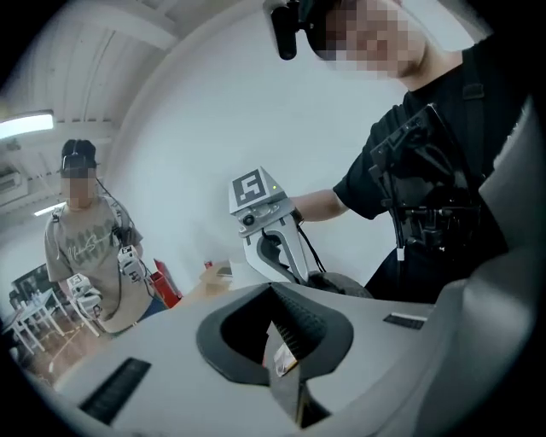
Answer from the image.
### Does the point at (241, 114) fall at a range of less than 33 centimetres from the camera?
Nope

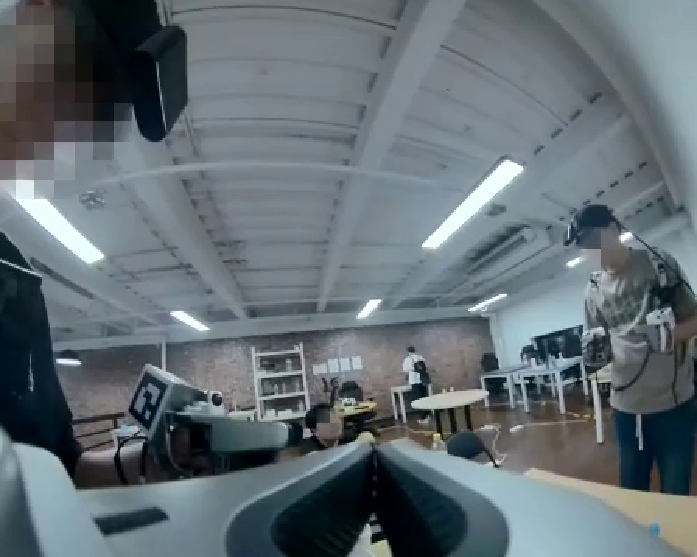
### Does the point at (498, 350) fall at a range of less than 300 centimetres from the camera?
Nope

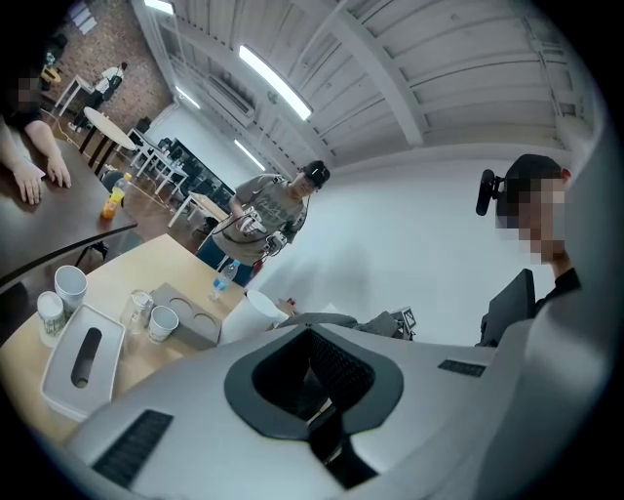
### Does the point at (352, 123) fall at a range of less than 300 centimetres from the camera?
Yep

